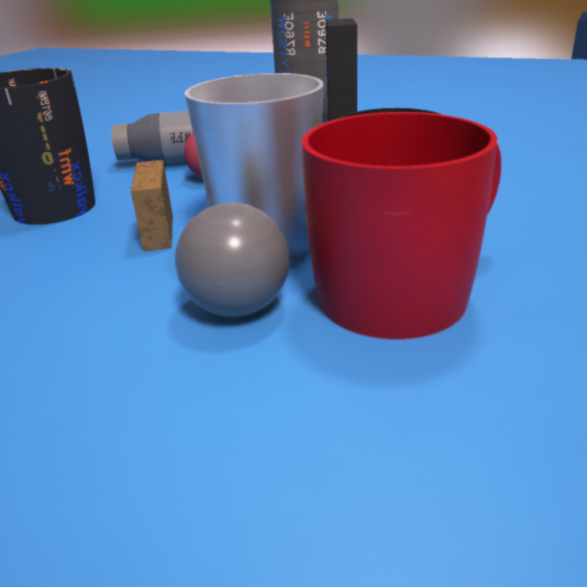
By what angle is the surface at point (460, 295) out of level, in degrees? 84
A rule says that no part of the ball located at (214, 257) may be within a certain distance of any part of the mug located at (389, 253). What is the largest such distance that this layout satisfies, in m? 0.011
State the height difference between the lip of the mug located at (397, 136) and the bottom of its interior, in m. 0.077
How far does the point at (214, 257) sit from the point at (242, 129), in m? 0.078
